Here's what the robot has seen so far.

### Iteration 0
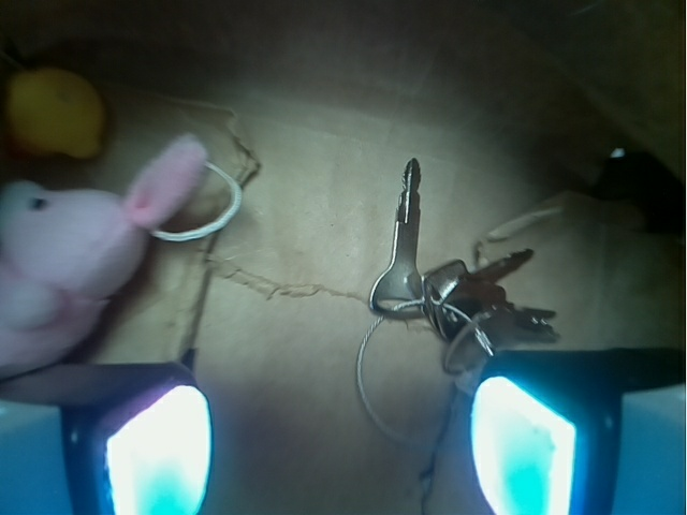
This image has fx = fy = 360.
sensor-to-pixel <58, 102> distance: 106 mm.
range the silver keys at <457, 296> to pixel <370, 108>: 79 mm.
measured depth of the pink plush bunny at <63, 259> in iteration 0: 89 mm.
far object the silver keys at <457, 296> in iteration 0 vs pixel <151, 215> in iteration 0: The silver keys at <457, 296> in iteration 0.

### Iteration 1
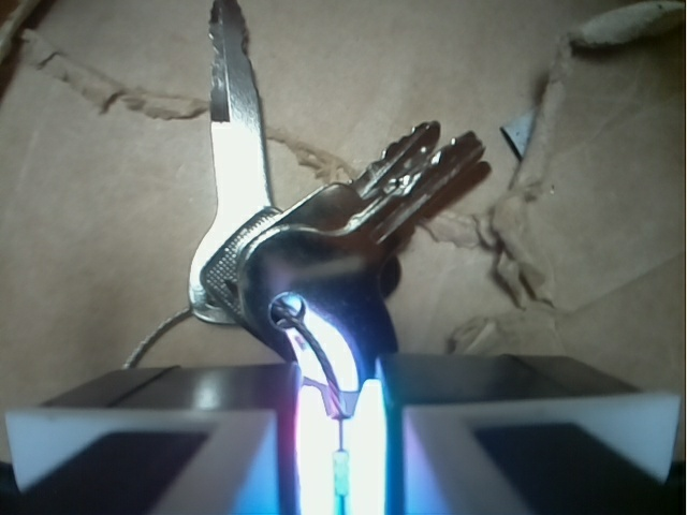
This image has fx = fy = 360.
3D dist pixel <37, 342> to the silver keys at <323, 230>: 57 mm.
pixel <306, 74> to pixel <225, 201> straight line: 28 mm.
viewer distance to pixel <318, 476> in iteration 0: 125 mm.
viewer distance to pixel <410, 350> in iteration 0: 134 mm.
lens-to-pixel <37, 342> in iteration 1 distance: 61 mm.
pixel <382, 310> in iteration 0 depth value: 135 mm.
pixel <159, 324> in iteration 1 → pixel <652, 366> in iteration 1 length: 95 mm.
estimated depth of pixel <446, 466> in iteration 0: 130 mm.
